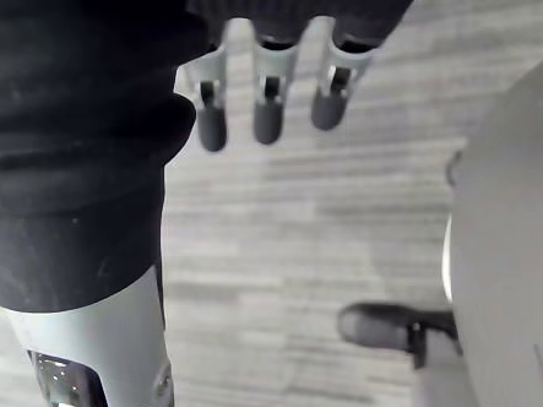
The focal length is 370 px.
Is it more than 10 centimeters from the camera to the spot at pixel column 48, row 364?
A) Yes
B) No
B
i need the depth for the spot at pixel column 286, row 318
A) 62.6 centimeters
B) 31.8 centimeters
A
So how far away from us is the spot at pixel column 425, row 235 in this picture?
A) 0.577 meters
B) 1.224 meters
A
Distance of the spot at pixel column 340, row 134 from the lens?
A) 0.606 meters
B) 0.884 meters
A
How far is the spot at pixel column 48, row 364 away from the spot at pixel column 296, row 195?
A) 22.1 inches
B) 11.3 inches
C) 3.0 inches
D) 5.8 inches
A
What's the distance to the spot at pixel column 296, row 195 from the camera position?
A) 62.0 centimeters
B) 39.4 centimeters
A
